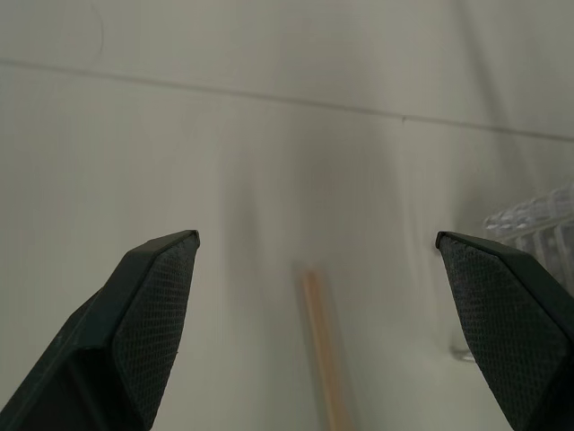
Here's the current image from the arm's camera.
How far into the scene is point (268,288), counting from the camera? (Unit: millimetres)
181 mm.
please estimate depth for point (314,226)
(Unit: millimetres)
195 mm.
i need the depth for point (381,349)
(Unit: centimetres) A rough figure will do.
18 cm.
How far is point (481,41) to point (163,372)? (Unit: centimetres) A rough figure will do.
29 cm.
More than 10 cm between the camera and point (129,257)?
Nope.
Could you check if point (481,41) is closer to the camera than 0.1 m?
Nope.
